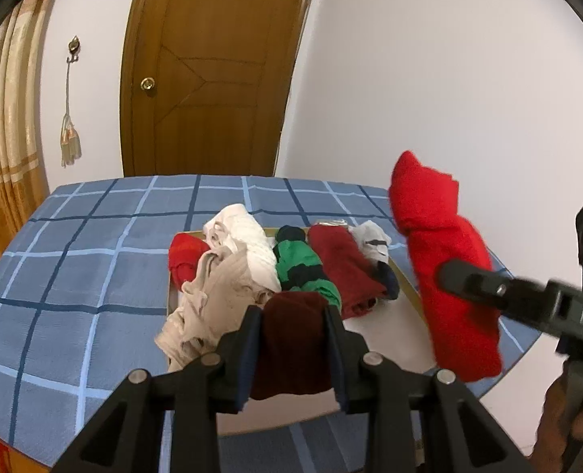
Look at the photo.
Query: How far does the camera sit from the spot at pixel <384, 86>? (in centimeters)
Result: 84.8
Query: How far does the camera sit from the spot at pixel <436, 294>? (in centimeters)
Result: 11.9
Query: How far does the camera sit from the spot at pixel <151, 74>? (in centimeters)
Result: 80.0
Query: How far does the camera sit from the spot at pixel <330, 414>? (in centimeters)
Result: 18.7
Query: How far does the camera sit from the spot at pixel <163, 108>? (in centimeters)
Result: 94.0
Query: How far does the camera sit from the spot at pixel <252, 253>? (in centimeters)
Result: 27.9
